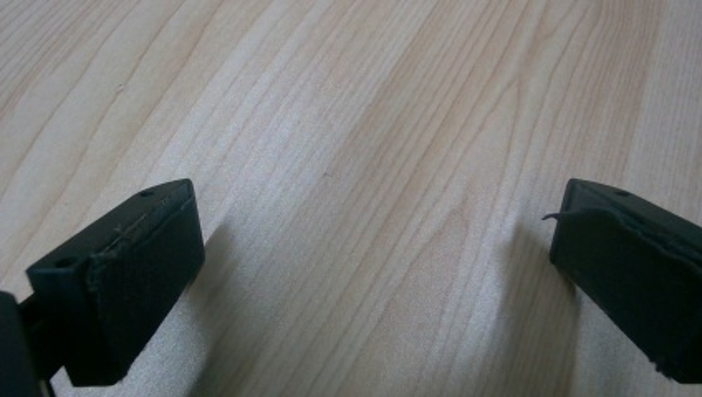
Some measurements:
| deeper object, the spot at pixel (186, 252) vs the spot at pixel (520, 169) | spot at pixel (520, 169) |
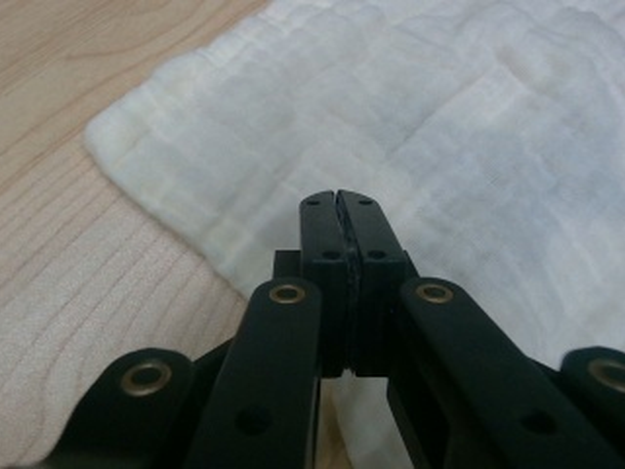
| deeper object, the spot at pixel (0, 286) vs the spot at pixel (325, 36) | spot at pixel (325, 36) |
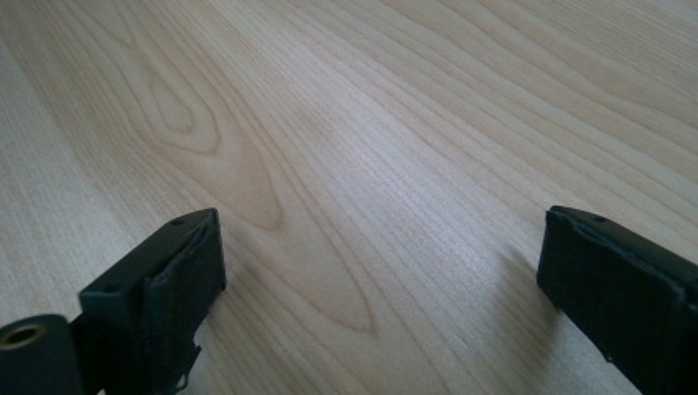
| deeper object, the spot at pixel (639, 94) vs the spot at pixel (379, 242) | spot at pixel (639, 94) |
